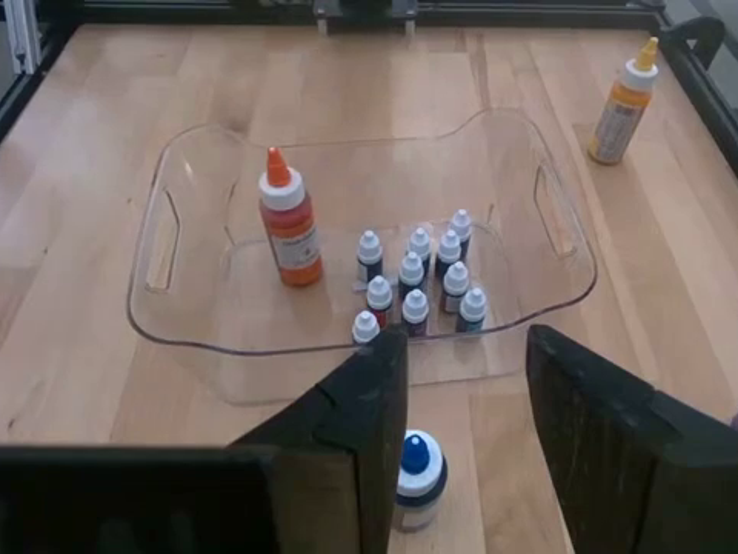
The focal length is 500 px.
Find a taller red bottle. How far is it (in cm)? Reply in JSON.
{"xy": [289, 223], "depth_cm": 33.3}
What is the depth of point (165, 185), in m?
0.32
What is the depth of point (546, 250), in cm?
42.9
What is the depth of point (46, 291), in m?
0.38
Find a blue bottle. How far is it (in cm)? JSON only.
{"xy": [415, 471], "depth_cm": 23.1}
